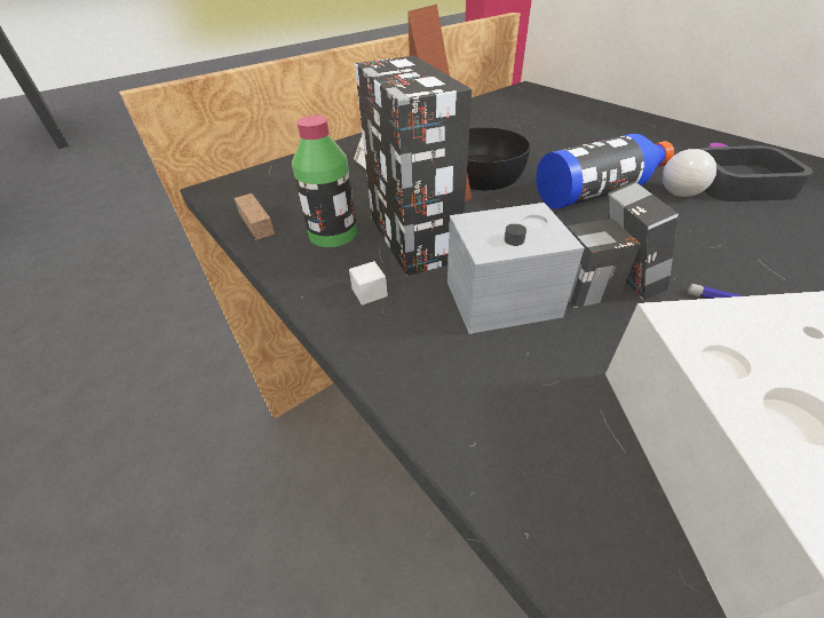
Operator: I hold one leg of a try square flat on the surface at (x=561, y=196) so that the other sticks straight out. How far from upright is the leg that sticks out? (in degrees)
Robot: 90°
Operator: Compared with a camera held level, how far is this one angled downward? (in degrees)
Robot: 43°
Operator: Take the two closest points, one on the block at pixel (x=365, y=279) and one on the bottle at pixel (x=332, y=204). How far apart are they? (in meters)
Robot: 0.08 m
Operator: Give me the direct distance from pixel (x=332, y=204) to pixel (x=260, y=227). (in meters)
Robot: 0.10 m
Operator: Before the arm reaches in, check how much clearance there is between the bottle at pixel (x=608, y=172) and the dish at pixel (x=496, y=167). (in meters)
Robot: 0.03 m
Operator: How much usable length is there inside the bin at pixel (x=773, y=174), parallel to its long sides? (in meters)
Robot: 0.09 m
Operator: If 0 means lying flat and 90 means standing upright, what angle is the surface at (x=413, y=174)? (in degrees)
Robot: 90°
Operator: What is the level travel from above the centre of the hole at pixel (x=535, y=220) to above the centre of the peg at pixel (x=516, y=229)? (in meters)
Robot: 0.04 m
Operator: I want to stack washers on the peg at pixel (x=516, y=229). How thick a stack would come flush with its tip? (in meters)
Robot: 0.01 m
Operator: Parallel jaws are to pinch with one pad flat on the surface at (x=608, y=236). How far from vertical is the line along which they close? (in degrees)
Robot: 0°
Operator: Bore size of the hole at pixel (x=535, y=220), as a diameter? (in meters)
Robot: 0.02 m
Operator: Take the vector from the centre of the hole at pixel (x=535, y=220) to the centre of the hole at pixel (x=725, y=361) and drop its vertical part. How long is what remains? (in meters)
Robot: 0.18 m
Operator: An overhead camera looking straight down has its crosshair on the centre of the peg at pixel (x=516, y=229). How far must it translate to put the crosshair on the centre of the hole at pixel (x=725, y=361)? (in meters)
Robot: 0.16 m
